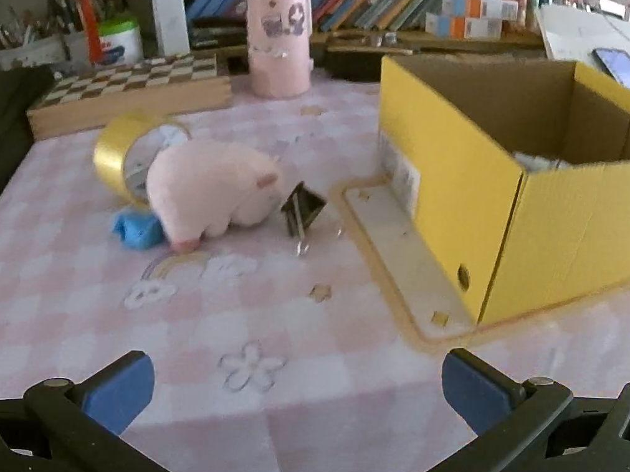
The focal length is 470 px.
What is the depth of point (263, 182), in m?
0.355
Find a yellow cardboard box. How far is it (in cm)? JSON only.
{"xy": [591, 212], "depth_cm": 24.8}
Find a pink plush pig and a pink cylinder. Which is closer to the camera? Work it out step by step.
Pink plush pig: pixel (214, 193), depth ≈ 35.0 cm
Pink cylinder: pixel (278, 37), depth ≈ 56.6 cm
Comparison: 35.0 < 56.6
Closer: pink plush pig
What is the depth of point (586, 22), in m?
0.655
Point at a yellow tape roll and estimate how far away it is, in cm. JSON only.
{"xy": [124, 152], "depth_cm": 36.2}
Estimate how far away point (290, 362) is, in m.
0.280
